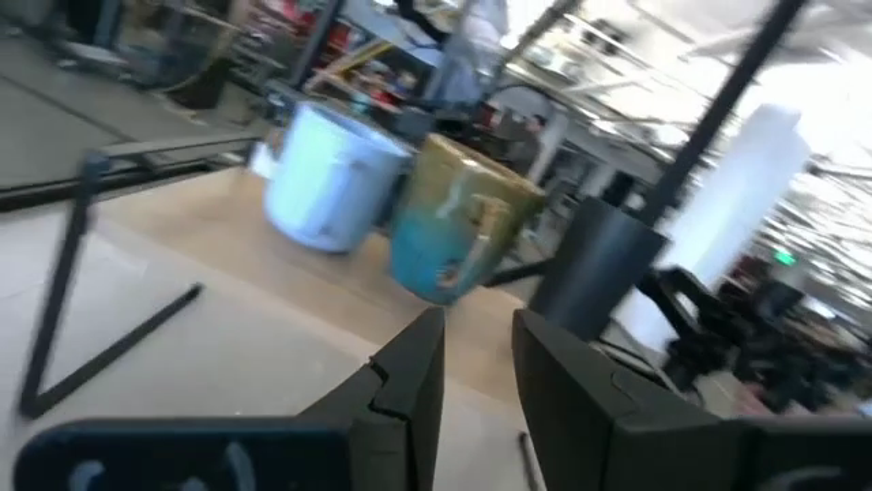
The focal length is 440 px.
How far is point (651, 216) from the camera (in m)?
0.73
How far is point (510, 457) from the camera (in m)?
0.49
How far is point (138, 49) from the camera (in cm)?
367.5
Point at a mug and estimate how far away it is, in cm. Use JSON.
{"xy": [470, 202], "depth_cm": 31.3}
